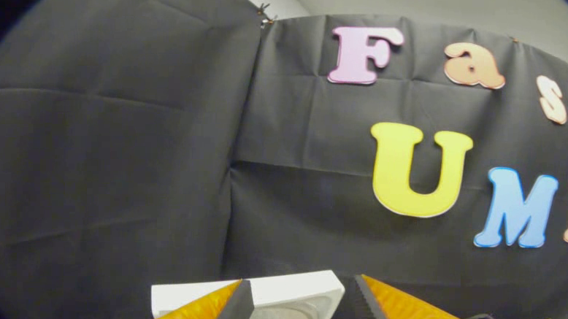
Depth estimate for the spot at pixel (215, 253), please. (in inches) 32.4 in from the camera.
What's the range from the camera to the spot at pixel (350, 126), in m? 0.785 m.
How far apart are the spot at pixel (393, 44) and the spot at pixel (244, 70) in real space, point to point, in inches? Close to 24.6 in.
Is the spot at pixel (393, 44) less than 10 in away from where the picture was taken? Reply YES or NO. NO.
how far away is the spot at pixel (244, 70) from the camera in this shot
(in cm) I'd say 91.3 cm.
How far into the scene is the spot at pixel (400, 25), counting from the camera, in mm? 748 mm from the camera.
